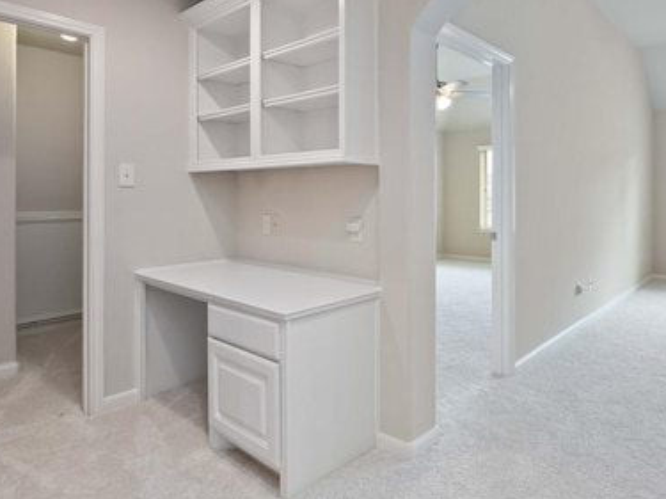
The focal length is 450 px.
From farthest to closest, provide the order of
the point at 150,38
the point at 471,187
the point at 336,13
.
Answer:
the point at 471,187, the point at 150,38, the point at 336,13

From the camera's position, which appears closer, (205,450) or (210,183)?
(205,450)

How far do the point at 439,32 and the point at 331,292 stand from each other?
139 centimetres

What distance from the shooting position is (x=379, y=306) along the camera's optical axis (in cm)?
216

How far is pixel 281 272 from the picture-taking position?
8.81ft

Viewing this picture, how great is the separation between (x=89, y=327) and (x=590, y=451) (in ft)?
8.62

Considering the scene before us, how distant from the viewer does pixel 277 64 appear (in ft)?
7.95

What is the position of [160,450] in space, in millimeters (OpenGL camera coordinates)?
(-747, -900, -2363)

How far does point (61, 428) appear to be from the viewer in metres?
2.65

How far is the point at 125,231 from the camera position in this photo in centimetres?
279

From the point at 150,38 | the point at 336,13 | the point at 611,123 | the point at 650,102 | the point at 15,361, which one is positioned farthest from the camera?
the point at 650,102

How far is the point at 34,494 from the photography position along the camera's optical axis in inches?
83.3

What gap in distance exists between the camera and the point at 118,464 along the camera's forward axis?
7.46 ft

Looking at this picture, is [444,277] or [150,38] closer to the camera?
[150,38]

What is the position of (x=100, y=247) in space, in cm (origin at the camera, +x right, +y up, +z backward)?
(-120, 3, -270)

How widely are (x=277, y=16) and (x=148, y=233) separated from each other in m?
1.45

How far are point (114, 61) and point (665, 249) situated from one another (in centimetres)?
661

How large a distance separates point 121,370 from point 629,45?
5827 mm

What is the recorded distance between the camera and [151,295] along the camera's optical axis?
2.94 meters

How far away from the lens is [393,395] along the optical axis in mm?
2148

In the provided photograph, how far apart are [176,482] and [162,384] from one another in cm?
102

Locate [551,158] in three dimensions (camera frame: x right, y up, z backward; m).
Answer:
(1.72, 0.71, -3.23)

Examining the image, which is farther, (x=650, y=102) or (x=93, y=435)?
(x=650, y=102)
